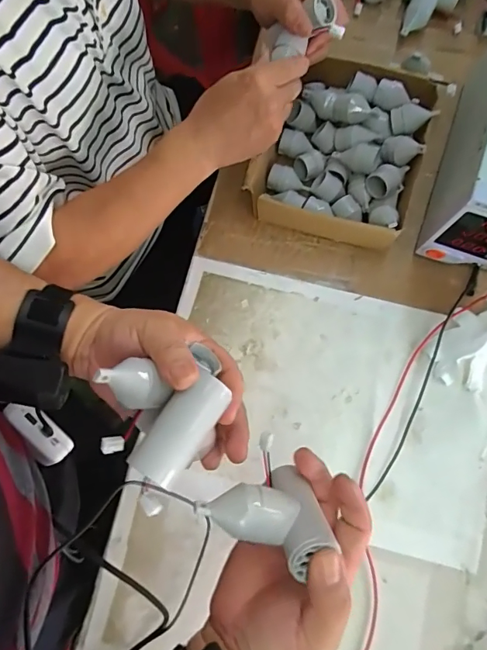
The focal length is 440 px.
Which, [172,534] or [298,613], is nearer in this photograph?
[298,613]

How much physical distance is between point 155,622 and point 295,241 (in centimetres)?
47.7

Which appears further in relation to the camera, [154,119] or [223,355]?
[154,119]

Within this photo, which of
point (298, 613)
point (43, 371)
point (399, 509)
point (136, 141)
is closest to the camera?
point (298, 613)

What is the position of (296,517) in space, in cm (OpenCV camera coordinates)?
(3.5, 12.8, 29.0)

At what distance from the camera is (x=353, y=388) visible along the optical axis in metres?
0.538

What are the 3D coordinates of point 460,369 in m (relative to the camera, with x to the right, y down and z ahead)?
(0.261, 0.054, 0.526)

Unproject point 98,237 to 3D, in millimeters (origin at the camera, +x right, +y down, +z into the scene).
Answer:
(-160, -97, 485)

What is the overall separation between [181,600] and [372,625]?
0.706 feet

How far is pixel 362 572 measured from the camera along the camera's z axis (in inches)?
19.64

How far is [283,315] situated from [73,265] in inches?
10.18

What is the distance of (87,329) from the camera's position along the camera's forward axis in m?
0.341

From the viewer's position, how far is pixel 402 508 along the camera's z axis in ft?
1.690

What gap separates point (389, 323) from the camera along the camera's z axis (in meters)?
0.554

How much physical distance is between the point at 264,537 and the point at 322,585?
0.044 metres

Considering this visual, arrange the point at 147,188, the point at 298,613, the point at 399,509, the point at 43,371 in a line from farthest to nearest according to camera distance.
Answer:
the point at 399,509 > the point at 147,188 > the point at 43,371 > the point at 298,613

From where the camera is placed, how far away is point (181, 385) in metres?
0.279

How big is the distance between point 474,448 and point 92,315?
0.457 meters

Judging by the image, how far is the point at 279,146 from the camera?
578mm

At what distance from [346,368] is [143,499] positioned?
0.329 metres

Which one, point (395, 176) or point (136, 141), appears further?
point (136, 141)

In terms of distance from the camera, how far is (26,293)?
33.4cm

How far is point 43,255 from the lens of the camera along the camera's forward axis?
445 millimetres
